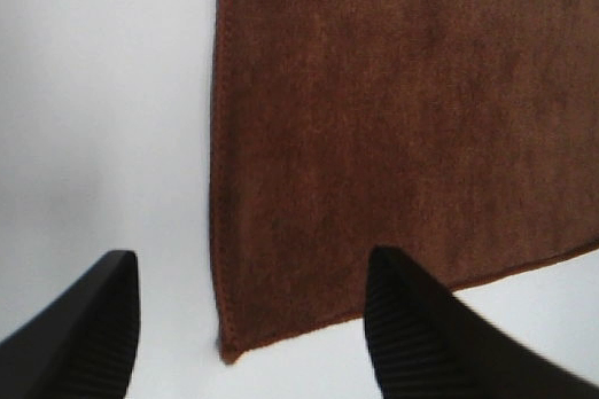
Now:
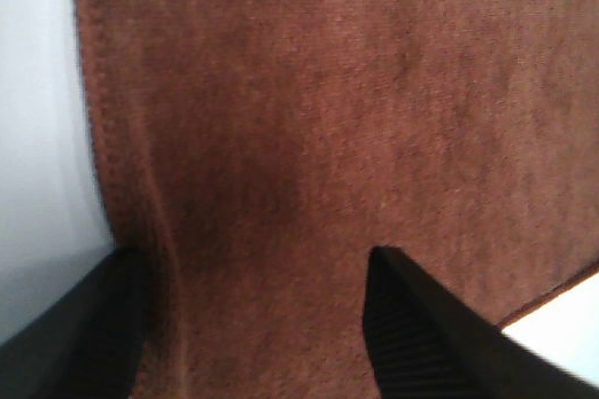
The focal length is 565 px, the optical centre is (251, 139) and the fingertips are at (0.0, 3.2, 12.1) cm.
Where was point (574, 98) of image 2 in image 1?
[569, 97]
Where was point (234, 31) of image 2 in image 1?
out of view
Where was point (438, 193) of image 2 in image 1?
[455, 146]
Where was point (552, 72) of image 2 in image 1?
[550, 71]
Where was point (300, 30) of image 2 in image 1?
out of view
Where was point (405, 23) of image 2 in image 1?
[433, 8]
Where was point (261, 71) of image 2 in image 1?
[329, 22]
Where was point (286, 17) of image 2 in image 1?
out of view
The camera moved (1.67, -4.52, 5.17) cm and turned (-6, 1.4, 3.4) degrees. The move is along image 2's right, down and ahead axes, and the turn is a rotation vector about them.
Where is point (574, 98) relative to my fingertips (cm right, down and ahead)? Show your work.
Same point in image 1: (569, 97)
Lens distortion: small
Corrected for the turn = (569, 97) rotated by (6, -1.4, -3.4) degrees = (551, 19)
Parallax in y = 19 − 98 = -79 px
Pixels from centre = 19 − 139 = -120 px
Depth = (focal length × move down − pixels from centre × move ahead) / parallax = (565 × (-4.52) − (-120) × 5.17) / (-79) = (-2553.8 − (-620.4)) / (-79) = -1933.4 / (-79) = 24.5 cm
Right of the camera ≈ 13.9 cm
Down from the camera ≈ -1.8 cm
Offset = (right, down, depth) − fingertips = (13.9, -1.8, 24.5) − (0.0, 3.2, 12.1) = (13.9, -5.0, 12.4) cm
Would closing now pinch that exact spot? no
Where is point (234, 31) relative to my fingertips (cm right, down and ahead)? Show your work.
Same point in image 1: out of view, so can't triangulate
Depth ≈ 13.2 cm
Right of the camera = (x − centre x) × depth / focal length = (234 − 251) × 13.2 / 565 = -0.4 cm
Down from the camera = (y − centre y) × depth / focal length = (31 − 139) × 13.2 / 565 = -2.5 cm
Offset = (right, down, depth) − fingertips = (-0.4, -2.5, 13.2) − (0.0, 3.2, 12.1) = (-0.4, -5.7, 1.1) cm
Would closing now pinch that exact spot? no
